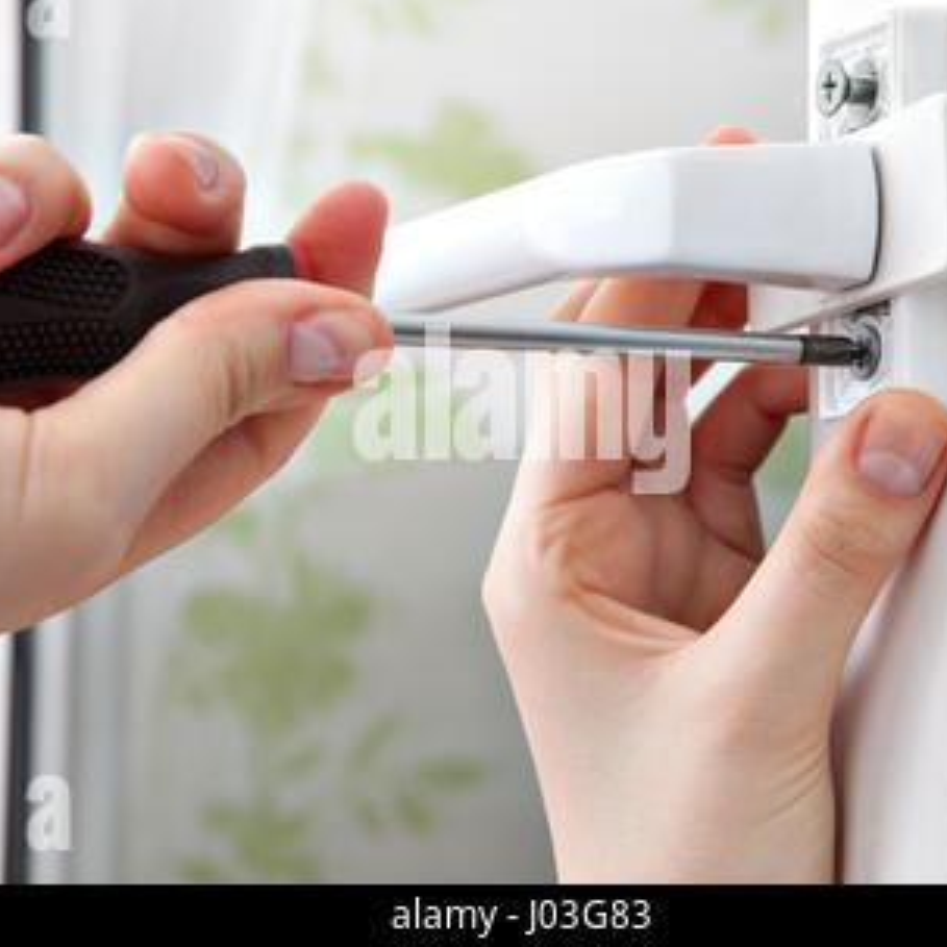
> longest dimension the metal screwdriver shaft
Around 0.092 m.
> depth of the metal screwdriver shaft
Around 0.394 m.
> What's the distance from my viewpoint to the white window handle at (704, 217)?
Around 0.394 m.
